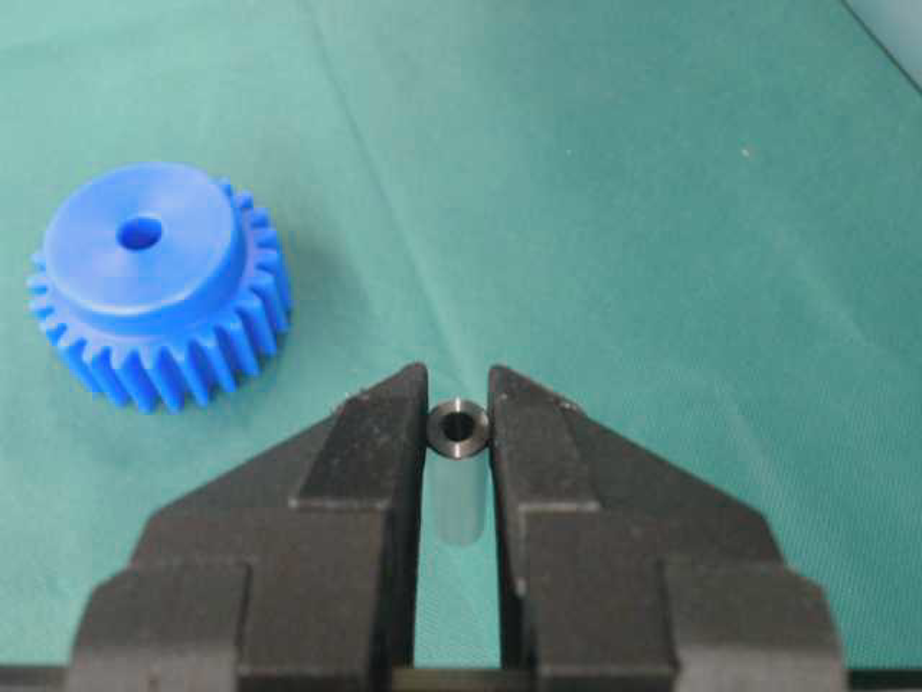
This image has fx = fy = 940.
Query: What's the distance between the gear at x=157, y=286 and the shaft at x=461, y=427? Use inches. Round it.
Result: 6 inches
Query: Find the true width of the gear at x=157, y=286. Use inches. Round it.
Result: 3 inches
